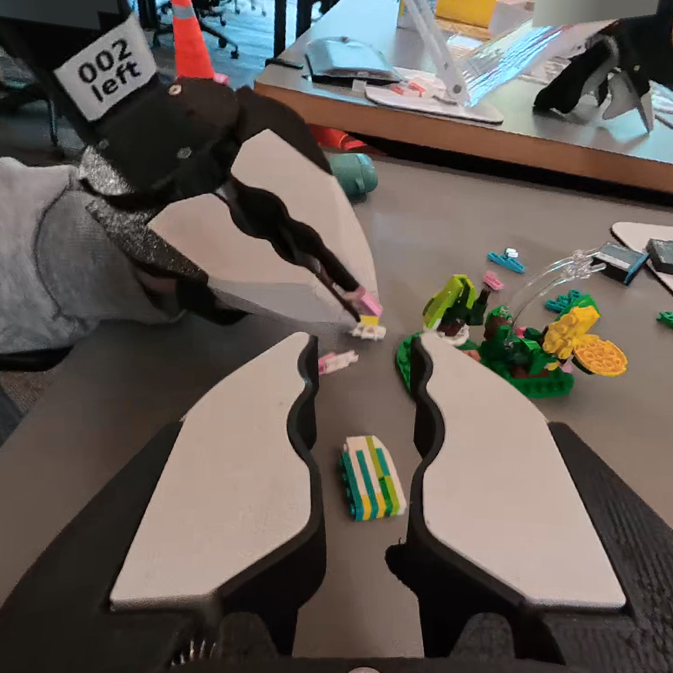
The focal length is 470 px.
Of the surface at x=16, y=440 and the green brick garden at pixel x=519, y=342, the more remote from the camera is the green brick garden at pixel x=519, y=342.
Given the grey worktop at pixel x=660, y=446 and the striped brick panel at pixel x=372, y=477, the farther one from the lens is the grey worktop.
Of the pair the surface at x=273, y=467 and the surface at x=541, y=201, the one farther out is the surface at x=541, y=201.
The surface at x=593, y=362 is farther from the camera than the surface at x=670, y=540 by 195 millimetres.
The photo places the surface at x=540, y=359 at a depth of 266 millimetres.
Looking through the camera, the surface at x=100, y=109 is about 219 millimetres away.
